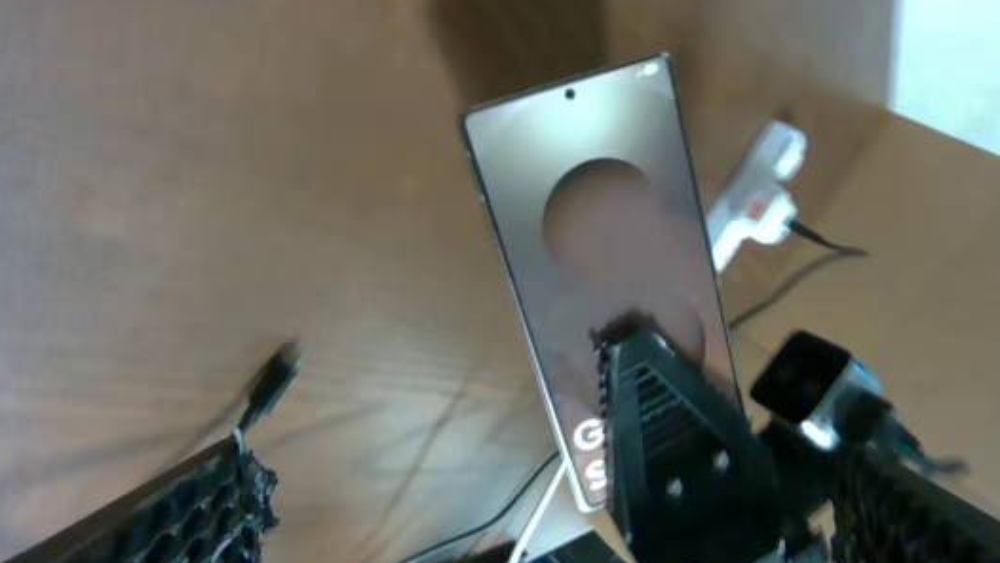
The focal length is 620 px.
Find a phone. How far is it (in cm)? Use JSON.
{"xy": [578, 147], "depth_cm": 20.5}
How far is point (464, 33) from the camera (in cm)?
25.4
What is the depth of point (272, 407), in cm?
27.9
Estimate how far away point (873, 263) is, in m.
0.900
